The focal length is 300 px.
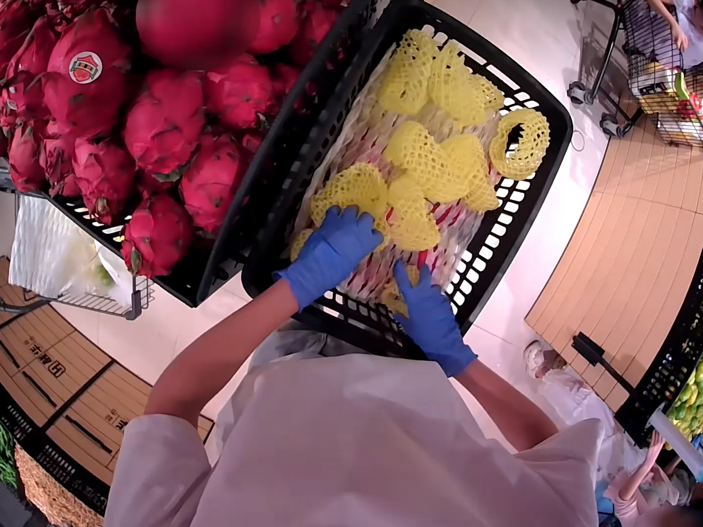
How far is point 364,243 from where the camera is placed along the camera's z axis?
402 mm

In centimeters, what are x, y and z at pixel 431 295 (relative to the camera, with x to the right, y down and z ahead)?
(12.4, 5.0, 45.5)

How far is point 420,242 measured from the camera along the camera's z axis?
40.1cm

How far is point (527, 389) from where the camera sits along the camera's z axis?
1475 mm

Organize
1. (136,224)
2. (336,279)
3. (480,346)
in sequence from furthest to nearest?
1. (480,346)
2. (336,279)
3. (136,224)

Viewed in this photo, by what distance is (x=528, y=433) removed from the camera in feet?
1.020

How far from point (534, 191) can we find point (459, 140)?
0.141 metres

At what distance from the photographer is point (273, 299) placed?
34.7cm

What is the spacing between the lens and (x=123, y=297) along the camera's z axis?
0.626 m

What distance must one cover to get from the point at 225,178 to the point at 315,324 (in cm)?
25.3

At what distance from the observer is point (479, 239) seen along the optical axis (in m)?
0.476

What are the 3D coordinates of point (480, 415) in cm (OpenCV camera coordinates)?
(18.7, 21.7, 36.5)

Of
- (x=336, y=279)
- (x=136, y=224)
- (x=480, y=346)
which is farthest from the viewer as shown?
(x=480, y=346)

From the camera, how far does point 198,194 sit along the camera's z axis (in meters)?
0.270

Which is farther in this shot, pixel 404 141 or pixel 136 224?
pixel 404 141

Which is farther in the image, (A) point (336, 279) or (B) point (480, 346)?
(B) point (480, 346)

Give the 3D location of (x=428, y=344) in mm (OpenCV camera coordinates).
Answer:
(113, 117, 418)

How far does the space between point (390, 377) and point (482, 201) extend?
287 mm

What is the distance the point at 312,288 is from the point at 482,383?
265 mm

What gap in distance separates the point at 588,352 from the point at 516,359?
2.003 ft

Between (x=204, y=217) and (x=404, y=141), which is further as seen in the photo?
(x=404, y=141)

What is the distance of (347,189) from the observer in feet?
1.494

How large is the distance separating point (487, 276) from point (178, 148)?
0.429m
